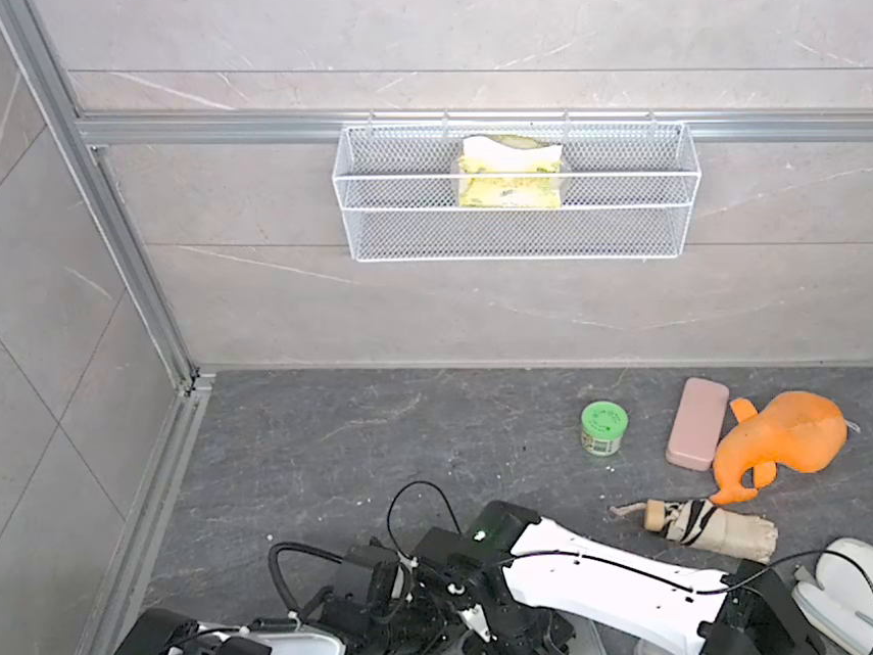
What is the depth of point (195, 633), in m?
0.527
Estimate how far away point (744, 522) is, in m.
0.997
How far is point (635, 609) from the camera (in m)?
0.564
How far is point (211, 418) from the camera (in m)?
1.176
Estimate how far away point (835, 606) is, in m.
0.966
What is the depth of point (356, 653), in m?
0.714
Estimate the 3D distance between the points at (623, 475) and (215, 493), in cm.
59.5
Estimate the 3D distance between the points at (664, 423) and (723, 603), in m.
0.638
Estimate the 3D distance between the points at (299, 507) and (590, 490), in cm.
42.0
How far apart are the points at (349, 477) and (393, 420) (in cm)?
12.1
